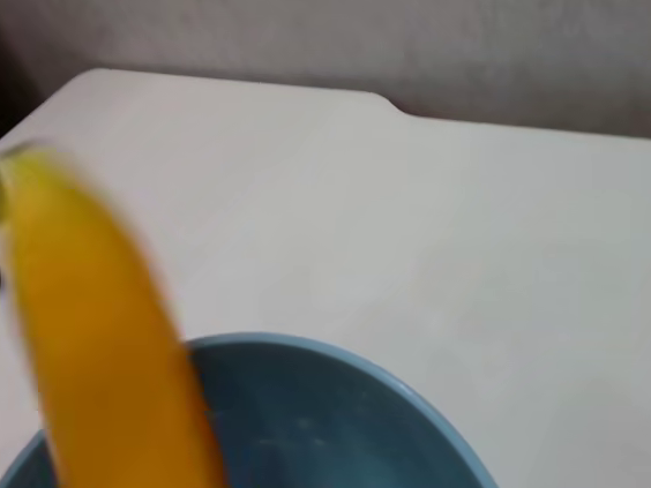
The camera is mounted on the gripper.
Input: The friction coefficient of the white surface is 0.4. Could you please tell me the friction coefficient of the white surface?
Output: The friction coefficient of the white surface is 0.4.
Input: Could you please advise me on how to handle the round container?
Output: Hold it gently by the rim or sides and keep it upright.
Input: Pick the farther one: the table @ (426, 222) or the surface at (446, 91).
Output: surface at (446, 91)
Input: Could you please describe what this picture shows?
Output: A blurry, elongated yellow-orange object is close to the camera, in front of a blue-grey round container on a white surface, with a grey backdrop behind.
